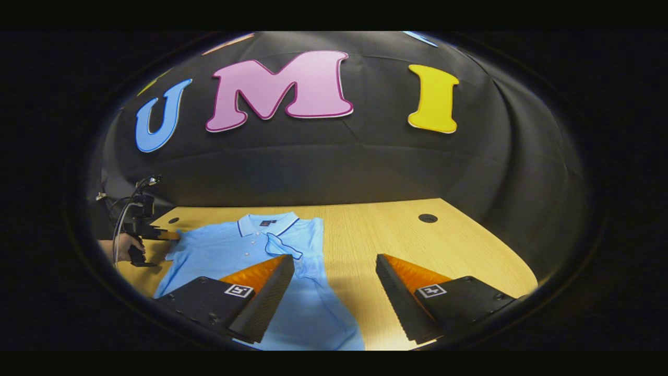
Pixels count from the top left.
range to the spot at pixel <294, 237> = 14.5 inches
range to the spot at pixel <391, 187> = 19.8 inches
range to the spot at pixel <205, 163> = 14.8 inches
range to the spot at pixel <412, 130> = 14.3 inches
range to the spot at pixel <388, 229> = 15.1 inches
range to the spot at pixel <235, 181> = 17.7 inches
